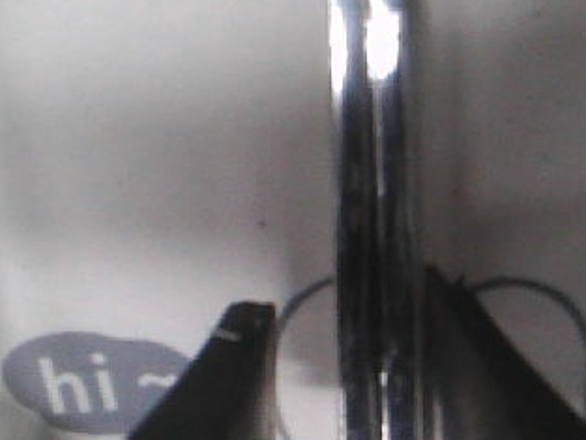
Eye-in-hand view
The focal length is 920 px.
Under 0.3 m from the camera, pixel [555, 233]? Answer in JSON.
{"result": true}
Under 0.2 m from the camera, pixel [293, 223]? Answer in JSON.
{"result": true}
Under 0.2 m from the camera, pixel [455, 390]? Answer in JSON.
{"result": true}
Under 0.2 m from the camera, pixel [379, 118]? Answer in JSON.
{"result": true}
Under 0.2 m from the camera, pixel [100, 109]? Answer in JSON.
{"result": true}
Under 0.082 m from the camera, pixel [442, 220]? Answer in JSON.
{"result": false}
